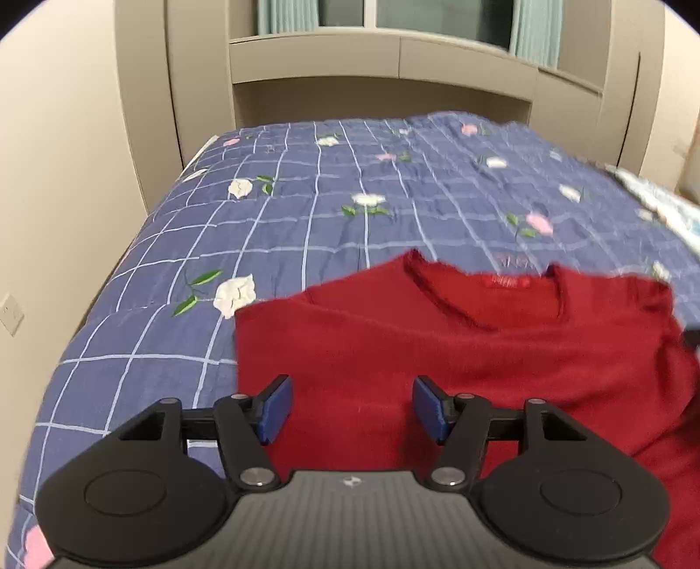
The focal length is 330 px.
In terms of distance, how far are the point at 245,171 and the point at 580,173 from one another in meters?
0.744

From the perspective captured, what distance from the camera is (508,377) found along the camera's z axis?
200mm

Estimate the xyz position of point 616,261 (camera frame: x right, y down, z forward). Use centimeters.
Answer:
(35.7, -5.7, 33.2)

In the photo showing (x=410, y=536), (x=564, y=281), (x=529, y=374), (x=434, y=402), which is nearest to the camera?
(x=410, y=536)

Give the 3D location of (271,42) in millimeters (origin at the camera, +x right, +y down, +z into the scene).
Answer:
(-330, -1044, 958)

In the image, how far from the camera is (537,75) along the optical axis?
1066mm

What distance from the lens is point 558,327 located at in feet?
0.824

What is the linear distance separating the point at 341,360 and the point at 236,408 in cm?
9.9

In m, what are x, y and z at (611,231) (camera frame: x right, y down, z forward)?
(0.418, -0.117, 0.394)

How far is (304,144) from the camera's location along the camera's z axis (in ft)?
2.064

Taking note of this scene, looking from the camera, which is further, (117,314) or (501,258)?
(501,258)

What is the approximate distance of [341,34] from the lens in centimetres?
96.6

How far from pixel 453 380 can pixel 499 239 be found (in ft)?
0.827

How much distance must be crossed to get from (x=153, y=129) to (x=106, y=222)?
0.468 meters

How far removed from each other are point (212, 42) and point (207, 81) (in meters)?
0.181

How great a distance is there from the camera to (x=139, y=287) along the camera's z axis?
0.952 ft

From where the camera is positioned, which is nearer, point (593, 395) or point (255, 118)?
point (593, 395)

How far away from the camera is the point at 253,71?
1036mm

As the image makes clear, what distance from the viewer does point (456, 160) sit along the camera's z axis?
1.983ft

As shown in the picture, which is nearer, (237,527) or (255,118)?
(237,527)

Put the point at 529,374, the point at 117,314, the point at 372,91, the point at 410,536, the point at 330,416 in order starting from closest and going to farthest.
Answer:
1. the point at 410,536
2. the point at 330,416
3. the point at 529,374
4. the point at 117,314
5. the point at 372,91

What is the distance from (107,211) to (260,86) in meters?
0.880

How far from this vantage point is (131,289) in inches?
11.39
